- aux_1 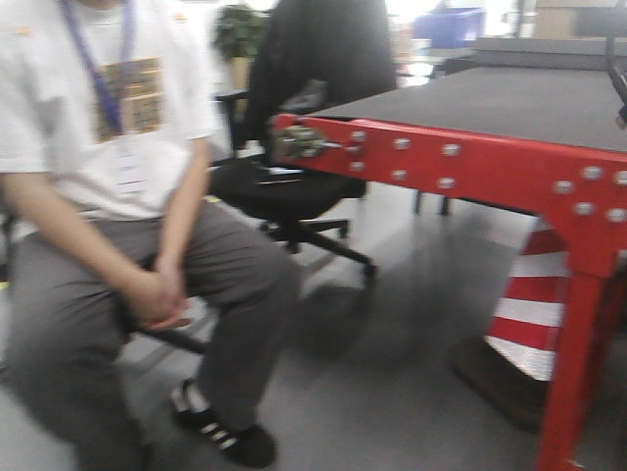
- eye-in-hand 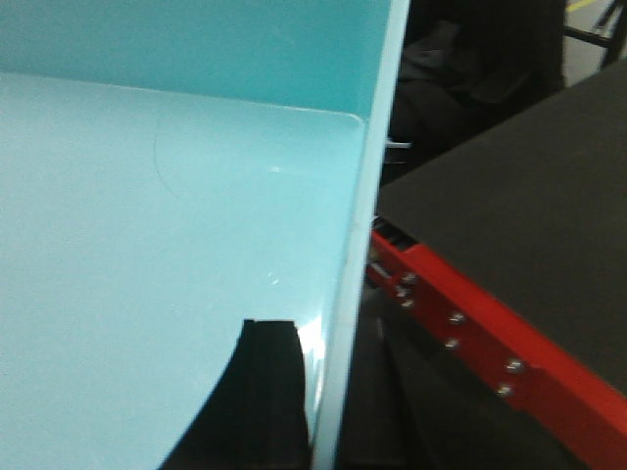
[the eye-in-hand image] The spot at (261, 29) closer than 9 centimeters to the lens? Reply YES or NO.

NO.

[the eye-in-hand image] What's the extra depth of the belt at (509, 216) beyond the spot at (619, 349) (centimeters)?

Around 15.8 centimeters, I think.

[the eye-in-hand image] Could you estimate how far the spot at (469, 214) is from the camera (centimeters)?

It's roughly 58.8 centimeters from the lens.

